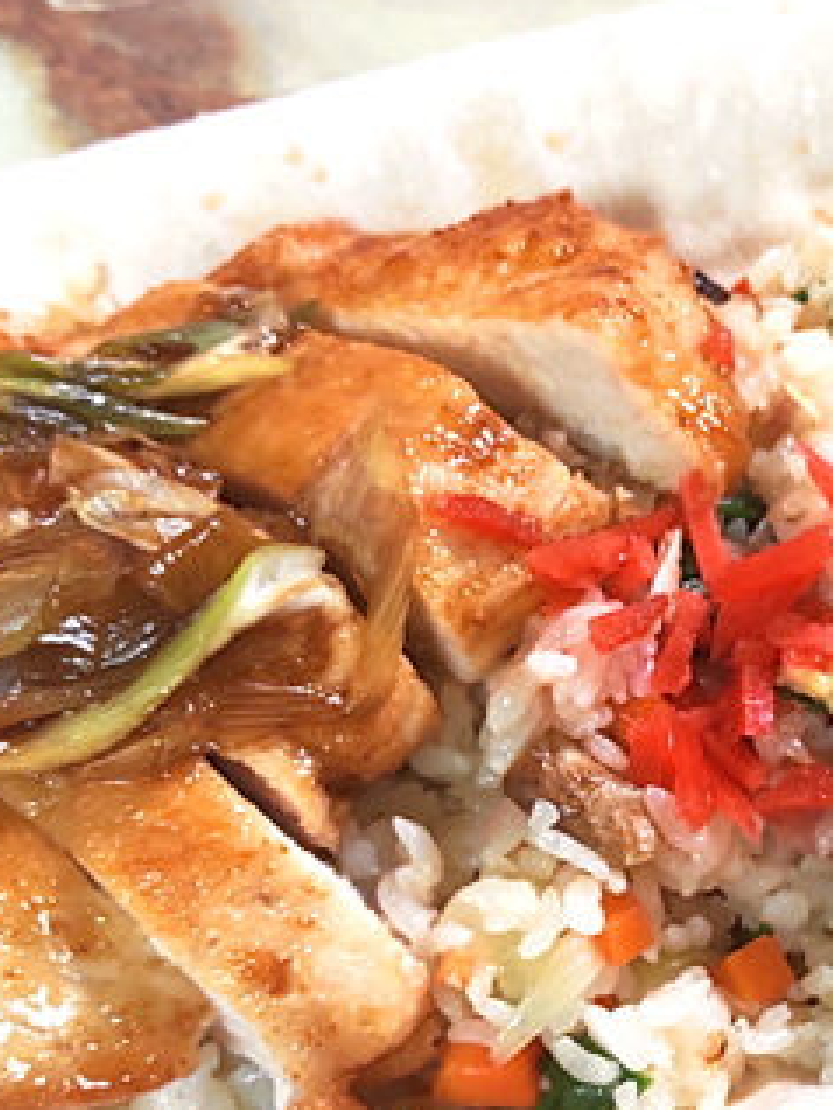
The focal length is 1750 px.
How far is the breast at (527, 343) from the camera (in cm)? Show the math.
Endpoints: (261, 234), (748, 465)
Physical size ≈ 8.7 cm
Size in pixels = √((748 − 261)² + (465 − 234)²) = 539 px
Depth = focal length × physical size ÷ size in pixels = 1750 × 8.7 ÷ 539 = 28.2 cm
